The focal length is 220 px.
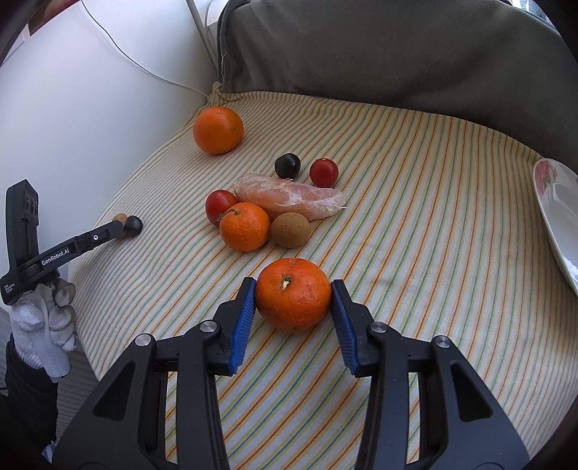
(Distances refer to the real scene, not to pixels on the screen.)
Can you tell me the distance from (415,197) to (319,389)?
151 mm

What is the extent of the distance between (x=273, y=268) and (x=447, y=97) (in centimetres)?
27.0

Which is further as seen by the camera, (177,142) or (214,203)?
(177,142)

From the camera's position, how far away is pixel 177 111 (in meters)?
0.345

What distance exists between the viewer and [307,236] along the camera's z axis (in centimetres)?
15.2

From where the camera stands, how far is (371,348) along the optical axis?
6.7 centimetres

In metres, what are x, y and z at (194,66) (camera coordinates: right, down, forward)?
(-0.191, -0.321, 0.323)

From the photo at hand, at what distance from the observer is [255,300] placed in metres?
0.111

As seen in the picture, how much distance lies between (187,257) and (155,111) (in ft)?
1.037

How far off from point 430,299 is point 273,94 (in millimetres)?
351

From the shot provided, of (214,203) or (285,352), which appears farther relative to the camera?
(214,203)

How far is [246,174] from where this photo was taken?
0.755 ft

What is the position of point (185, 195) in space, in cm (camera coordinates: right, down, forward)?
(-11.9, -3.7, 22.9)

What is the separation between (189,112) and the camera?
0.367 meters

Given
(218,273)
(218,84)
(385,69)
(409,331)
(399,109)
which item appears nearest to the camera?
(409,331)

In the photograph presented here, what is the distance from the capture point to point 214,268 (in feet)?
0.524

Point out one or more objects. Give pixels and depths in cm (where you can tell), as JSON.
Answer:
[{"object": "mandarin", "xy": [293, 299], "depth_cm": 9.9}, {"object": "plate", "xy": [559, 217]}]

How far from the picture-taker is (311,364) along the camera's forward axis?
0.343 ft
